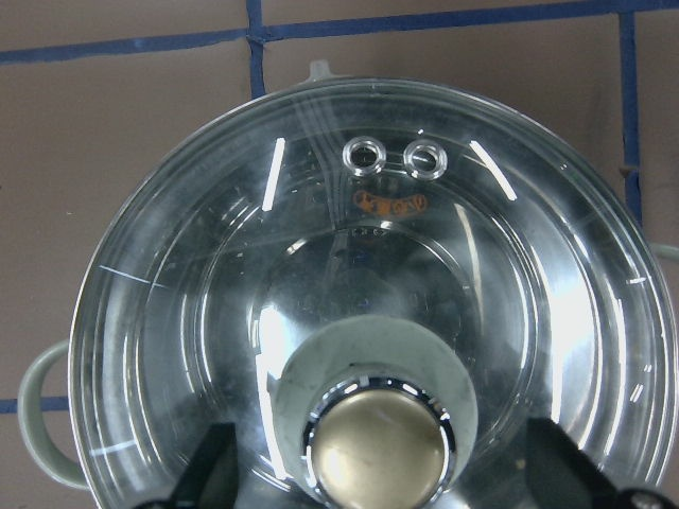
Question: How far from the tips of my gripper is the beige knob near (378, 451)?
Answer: Approx. 24mm

